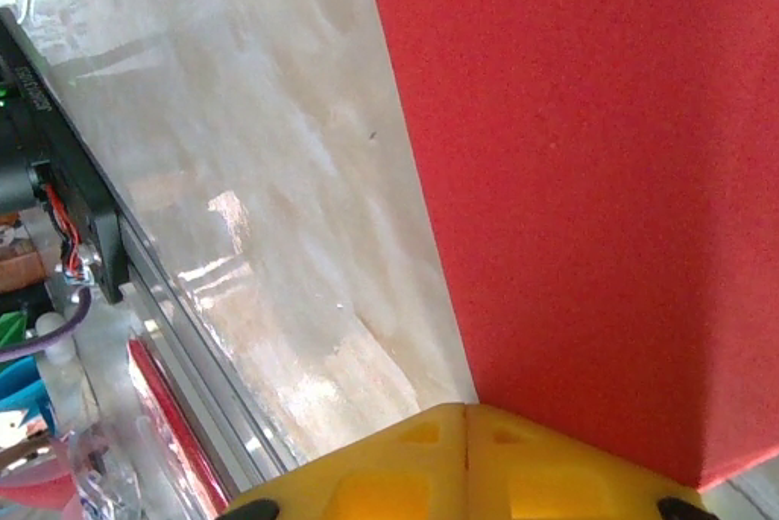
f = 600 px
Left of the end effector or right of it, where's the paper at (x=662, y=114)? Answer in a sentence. Measured against the claw, the paper at (x=662, y=114) lies right.
